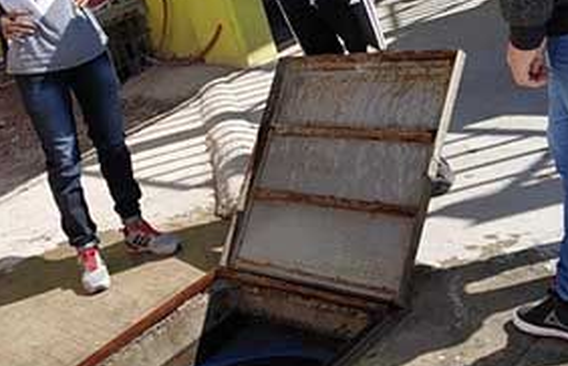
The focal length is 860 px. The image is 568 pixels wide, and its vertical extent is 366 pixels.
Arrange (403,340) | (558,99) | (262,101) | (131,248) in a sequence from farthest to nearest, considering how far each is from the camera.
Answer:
(262,101) → (131,248) → (403,340) → (558,99)

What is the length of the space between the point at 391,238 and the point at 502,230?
1.54 ft

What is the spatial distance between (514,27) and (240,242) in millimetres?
1851

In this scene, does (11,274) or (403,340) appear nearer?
(403,340)

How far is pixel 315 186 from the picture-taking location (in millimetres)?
3303

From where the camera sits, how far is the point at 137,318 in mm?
3484

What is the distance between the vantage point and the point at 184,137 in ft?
16.8

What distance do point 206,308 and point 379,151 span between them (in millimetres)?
959

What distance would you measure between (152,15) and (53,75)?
122 inches

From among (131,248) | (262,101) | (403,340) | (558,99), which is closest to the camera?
(558,99)

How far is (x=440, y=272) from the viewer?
309cm

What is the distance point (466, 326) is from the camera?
2778mm

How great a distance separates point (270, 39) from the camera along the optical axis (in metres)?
6.08

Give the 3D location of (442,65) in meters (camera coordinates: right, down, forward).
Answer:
(0.55, -0.41, 2.99)

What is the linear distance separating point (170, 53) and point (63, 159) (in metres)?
3.10

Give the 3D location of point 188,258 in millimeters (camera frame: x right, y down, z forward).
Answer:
(-421, 329, 3805)

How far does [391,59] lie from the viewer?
10.3 feet

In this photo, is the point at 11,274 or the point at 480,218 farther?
the point at 11,274

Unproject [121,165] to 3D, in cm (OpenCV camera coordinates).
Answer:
(-71, -8, 377)

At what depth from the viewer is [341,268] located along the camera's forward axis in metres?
3.15

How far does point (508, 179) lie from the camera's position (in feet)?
11.7

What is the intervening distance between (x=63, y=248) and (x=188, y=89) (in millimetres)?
1927

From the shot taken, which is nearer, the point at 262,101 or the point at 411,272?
the point at 411,272
